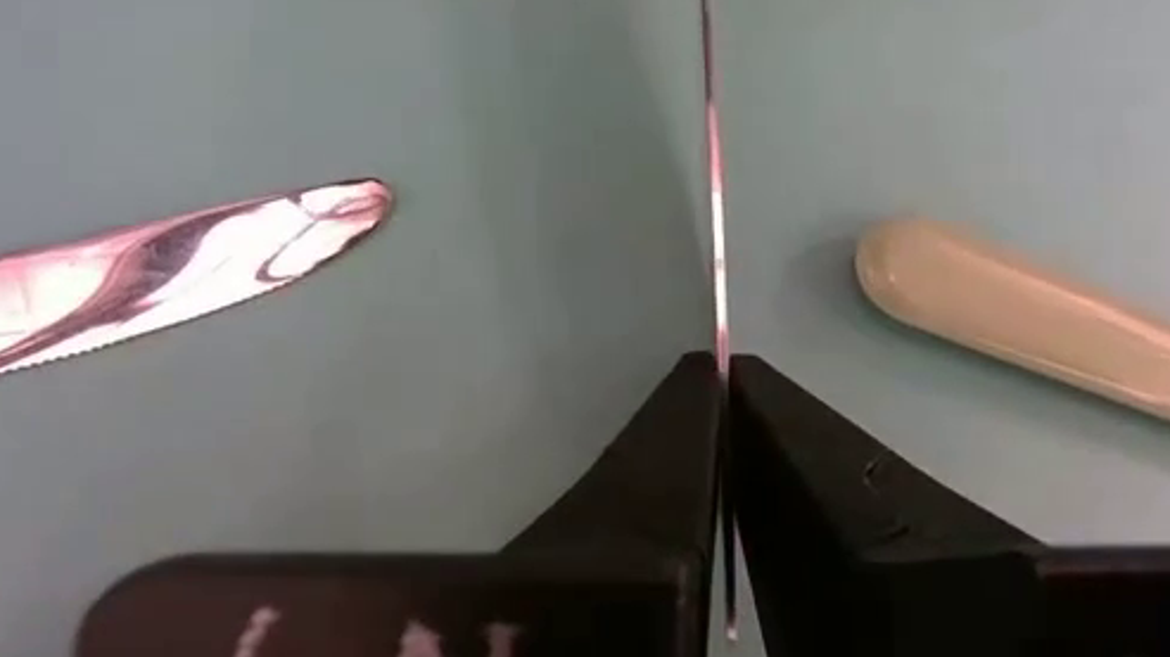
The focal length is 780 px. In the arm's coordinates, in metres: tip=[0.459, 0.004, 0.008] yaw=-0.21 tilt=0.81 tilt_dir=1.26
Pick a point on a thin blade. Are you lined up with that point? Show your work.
Thin blade: at (32, 307)
Going straight down, the gripper lands at: (730, 400)
Error right in the picture ≈ -0.095 m
Error up in the picture ≈ 0.008 m
Picture right, in the arm's axes = (cos(yaw), sin(yaw)) = (cos(-0.21), sin(-0.21)) = (0.978, -0.208)
Picture up, in the arm's axes = (-sin(yaw), cos(yaw)) = (0.208, 0.978)
Move = error right * picture right + error up * picture up = -0.095 * (0.978, -0.208) + 0.008 * (0.208, 0.978) = (-0.091, 0.028) m
Target = tip + move = (0.459, 0.004) + (-0.091, 0.028) = (0.368, 0.032) m
Length of the move = sqrt((-0.091)^2 + 0.028^2) = 0.095 m
Lined up (within 0.02 m)? 0.095 >= 0.02, so no
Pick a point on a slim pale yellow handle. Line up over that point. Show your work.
Slim pale yellow handle: at (948, 283)
Going straight down, the gripper lands at: (730, 400)
Error right in the picture ≈ 0.033 m
Error up in the picture ≈ 0.017 m
Picture right, in the arm's axes = (cos(yaw), sin(yaw)) = (cos(-0.21), sin(-0.21)) = (0.978, -0.208)
Picture up, in the arm's axes = (-sin(yaw), cos(yaw)) = (0.208, 0.978)
Move = error right * picture right + error up * picture up = 0.033 * (0.978, -0.208) + 0.017 * (0.208, 0.978) = (0.036, 0.010) m
Target = tip + move = (0.459, 0.004) + (0.036, 0.010) = (0.495, 0.014) m
Length of the move = sqrt(0.036^2 + 0.010^2) = 0.037 m
Lined up already (within 0.02 m)? 0.037 >= 0.02, so no
